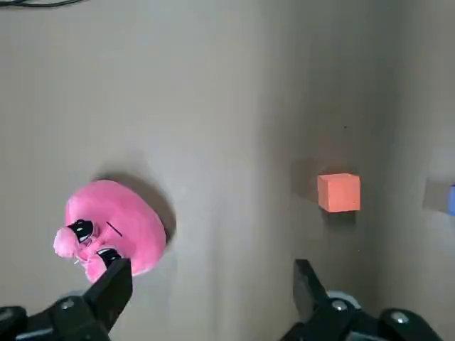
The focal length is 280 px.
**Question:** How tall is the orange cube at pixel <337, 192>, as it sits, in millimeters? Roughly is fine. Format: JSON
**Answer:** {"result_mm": 62}

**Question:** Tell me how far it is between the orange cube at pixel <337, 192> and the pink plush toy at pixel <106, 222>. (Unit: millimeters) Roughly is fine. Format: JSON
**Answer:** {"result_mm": 406}

